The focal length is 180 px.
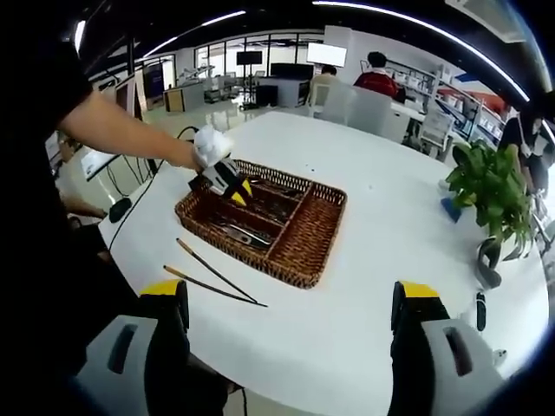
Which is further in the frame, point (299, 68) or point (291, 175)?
point (299, 68)

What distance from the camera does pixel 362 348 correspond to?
0.703 feet

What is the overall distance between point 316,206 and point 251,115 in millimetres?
3696

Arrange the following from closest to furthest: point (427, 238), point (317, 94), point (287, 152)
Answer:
point (427, 238), point (287, 152), point (317, 94)

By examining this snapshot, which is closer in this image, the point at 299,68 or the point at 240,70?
the point at 299,68

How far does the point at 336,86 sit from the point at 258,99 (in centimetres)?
363.0

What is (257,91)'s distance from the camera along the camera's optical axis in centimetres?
390.3

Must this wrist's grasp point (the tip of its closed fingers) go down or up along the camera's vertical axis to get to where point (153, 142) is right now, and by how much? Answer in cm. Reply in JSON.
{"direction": "up", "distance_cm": 17.9}

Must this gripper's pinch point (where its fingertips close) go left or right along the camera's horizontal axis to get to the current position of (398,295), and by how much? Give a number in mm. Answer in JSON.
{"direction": "right", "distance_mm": 55}

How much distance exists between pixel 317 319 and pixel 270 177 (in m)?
0.385

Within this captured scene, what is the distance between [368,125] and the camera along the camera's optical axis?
1042mm

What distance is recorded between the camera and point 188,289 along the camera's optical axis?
0.282m

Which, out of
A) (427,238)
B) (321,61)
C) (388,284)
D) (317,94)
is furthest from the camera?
(321,61)

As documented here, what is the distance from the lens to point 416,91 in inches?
115.02

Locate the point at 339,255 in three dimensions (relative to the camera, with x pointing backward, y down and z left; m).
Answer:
(-0.374, 0.115, -0.112)

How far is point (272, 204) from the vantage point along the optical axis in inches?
17.60

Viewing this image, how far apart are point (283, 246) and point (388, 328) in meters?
0.273

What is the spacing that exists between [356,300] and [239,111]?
440.7 cm

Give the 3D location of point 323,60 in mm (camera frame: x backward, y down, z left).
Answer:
(-2205, -2241, -555)

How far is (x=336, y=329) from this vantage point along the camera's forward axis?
0.248 m

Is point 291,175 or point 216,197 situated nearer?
point 216,197

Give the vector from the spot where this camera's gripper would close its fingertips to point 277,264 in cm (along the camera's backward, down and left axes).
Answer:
(-16.5, 4.9, 2.8)

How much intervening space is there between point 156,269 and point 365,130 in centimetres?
127.4

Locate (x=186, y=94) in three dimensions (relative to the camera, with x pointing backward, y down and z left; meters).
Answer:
(-3.578, -2.769, 2.626)

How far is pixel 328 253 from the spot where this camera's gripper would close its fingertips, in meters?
0.204

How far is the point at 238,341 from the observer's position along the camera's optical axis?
0.731 ft

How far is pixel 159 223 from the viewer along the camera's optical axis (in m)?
0.396
